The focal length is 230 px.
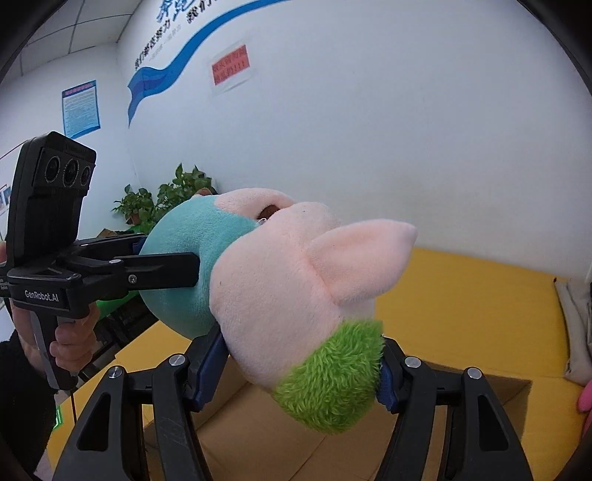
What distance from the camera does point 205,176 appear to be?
1067 mm

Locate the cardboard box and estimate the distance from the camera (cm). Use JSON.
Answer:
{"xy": [259, 426], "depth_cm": 26.2}

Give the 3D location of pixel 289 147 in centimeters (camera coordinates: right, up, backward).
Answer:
(-1.2, 37.5, -73.1)

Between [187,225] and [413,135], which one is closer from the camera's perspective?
[187,225]

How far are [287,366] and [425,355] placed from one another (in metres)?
0.361

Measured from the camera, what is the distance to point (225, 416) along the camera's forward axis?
281 mm

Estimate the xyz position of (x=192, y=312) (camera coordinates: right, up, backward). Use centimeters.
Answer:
(-5.7, -3.3, -11.7)

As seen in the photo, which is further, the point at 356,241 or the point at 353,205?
the point at 353,205

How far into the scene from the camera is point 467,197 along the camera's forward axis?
1.560 feet

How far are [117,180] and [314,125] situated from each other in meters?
1.953

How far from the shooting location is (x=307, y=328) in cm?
8.5

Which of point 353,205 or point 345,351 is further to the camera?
point 353,205

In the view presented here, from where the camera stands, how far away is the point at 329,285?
0.287 ft

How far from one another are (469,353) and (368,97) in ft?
2.176

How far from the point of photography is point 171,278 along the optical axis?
10.8 cm

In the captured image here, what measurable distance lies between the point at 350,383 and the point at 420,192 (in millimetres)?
636

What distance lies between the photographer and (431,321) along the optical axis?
1.259ft

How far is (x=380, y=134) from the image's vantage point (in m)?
0.542
